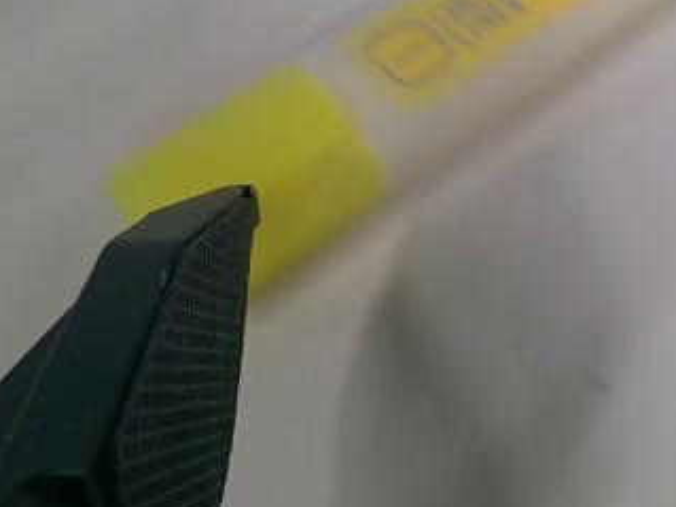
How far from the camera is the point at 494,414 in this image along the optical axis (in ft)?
0.405

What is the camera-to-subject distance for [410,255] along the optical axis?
5.26 inches

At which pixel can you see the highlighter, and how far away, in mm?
(420, 68), 132 mm

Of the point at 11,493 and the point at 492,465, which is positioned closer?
the point at 11,493

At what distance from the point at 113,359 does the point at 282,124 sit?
0.068 metres

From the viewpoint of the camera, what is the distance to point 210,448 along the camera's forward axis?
84 millimetres

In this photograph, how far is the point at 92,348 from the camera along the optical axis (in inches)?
2.71

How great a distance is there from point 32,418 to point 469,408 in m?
0.072

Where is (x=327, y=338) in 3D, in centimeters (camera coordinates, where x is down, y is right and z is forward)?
(1.2, -0.1, 12.9)

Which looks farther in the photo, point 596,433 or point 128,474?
point 596,433

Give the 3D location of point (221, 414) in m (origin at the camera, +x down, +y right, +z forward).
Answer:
(0.016, -0.011, 0.087)

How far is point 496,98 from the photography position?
136 mm

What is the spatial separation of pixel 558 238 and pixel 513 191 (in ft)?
0.035

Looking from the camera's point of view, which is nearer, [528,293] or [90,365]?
[90,365]

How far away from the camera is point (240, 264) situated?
0.100 meters

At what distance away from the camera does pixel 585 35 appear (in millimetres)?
139

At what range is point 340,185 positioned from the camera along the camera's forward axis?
13.0 centimetres

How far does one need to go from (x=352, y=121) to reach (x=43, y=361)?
70mm
